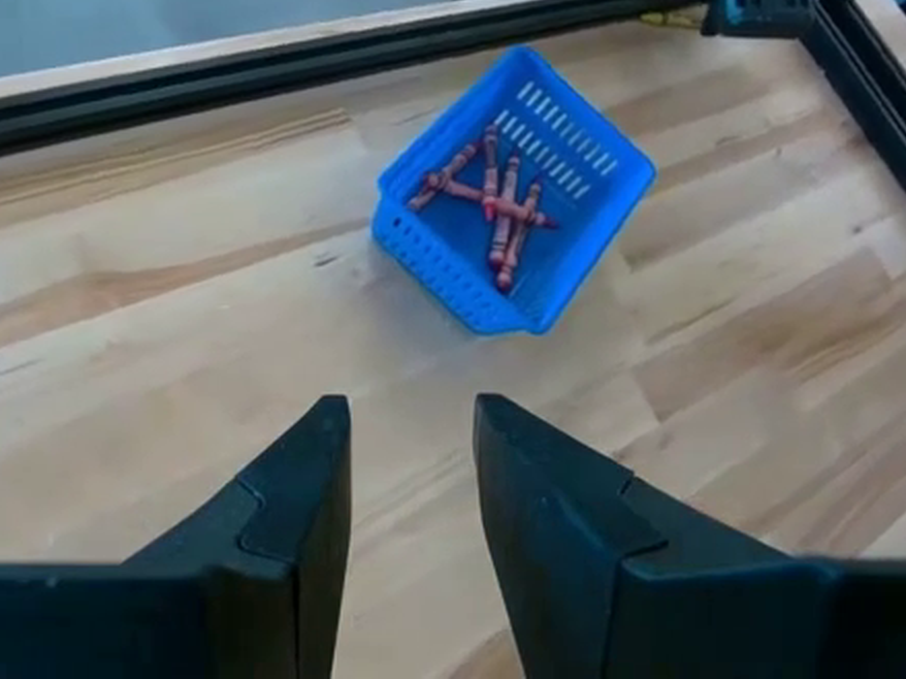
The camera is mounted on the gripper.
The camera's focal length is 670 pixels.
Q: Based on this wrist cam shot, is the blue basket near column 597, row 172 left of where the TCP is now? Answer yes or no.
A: no
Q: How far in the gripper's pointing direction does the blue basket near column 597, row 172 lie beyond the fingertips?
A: 32.8 cm
